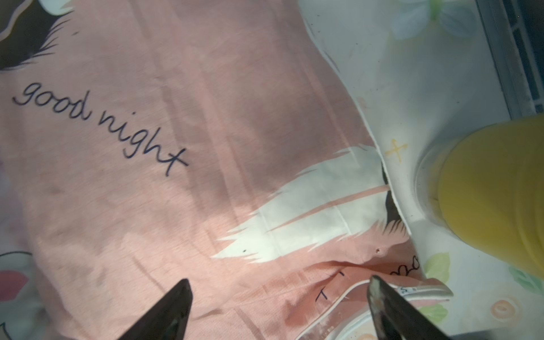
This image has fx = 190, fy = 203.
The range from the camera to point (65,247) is 0.173 m.
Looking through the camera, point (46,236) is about 0.178 m away.
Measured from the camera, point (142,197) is 0.168 m away.
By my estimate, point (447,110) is 0.226 m from the camera.
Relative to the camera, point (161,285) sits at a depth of 0.167 m.
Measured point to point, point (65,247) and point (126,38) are 0.189 m apart.
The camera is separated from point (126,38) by 0.183 m.
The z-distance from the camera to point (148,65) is 0.177 m.
